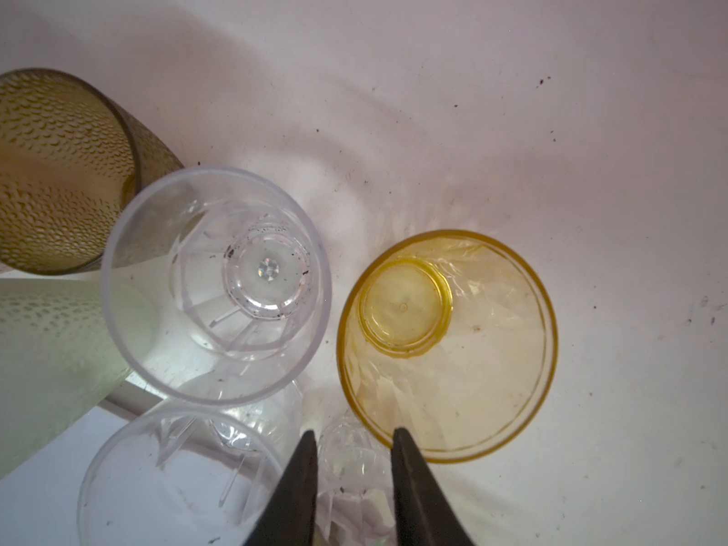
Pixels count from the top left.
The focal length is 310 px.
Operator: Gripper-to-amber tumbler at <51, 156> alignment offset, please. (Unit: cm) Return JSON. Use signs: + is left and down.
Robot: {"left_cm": 14.2, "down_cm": -6.8}
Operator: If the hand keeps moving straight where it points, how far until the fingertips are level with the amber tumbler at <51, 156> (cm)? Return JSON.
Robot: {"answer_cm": 9.6}
